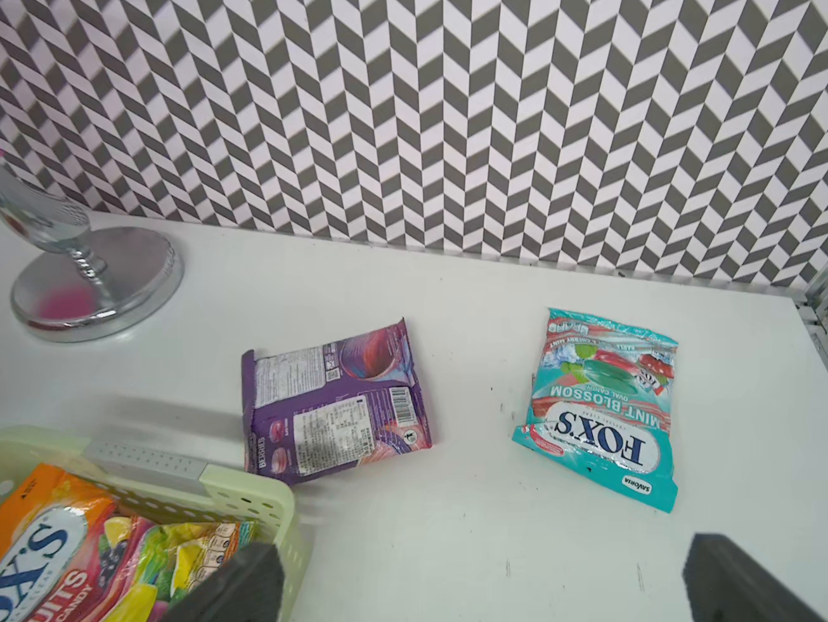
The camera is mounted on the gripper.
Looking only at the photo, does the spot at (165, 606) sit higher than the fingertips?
No.
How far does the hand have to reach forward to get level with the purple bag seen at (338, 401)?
About 24.0 centimeters.
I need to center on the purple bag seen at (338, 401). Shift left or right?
Left.
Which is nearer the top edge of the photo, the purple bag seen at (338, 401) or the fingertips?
The purple bag seen at (338, 401).
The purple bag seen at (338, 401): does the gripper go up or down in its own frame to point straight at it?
Down.
